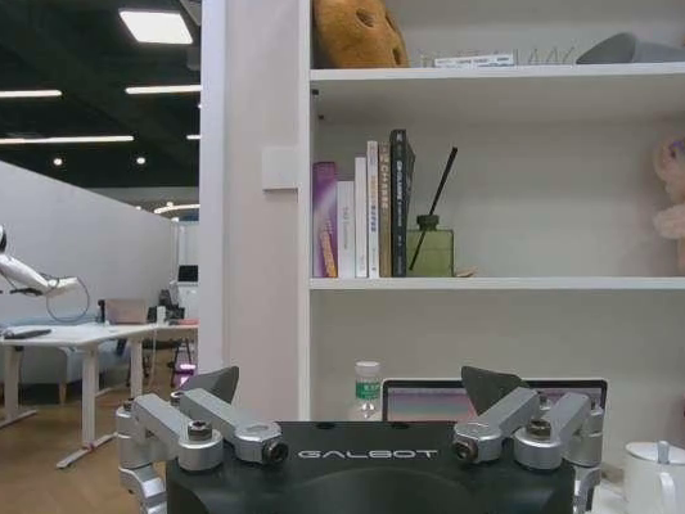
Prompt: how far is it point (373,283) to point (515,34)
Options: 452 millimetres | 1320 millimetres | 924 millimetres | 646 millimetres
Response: 646 millimetres

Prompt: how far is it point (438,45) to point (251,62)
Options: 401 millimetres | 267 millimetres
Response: 401 millimetres

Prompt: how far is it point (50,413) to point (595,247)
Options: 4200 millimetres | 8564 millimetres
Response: 4200 millimetres

